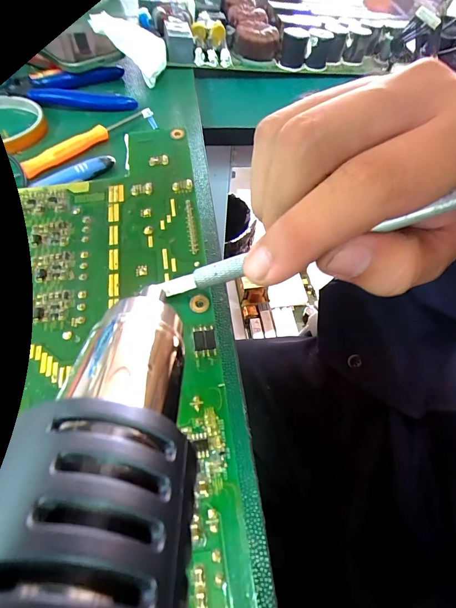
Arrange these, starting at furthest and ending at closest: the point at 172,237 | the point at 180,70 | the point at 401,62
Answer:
the point at 401,62 → the point at 180,70 → the point at 172,237

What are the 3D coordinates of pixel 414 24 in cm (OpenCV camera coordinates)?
(21.1, -31.7, 37.8)

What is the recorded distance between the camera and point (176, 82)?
1.183ft

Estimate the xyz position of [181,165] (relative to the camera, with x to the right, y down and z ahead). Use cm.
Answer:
(-2.2, -6.7, 16.0)

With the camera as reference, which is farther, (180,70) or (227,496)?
(180,70)

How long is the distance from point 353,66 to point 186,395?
0.471m

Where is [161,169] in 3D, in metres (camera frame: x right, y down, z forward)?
(-0.032, -0.064, 0.159)

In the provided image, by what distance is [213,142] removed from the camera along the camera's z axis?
1.119ft

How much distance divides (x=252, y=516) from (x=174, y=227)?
125mm

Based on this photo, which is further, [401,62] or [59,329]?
[401,62]

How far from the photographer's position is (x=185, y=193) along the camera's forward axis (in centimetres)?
15.2

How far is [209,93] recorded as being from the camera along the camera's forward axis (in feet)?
1.321

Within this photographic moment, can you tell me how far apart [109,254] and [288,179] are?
0.255ft

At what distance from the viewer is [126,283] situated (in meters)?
0.131

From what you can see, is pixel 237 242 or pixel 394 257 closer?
pixel 394 257

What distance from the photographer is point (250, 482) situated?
0.144 meters

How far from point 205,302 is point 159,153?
8.4 centimetres

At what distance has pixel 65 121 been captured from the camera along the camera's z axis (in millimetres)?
305

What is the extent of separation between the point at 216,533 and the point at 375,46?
56.2cm

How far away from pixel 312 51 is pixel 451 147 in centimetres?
39.3

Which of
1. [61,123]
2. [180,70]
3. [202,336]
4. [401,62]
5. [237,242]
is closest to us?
[202,336]

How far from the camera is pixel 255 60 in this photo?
392 mm

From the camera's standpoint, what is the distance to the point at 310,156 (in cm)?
9.6
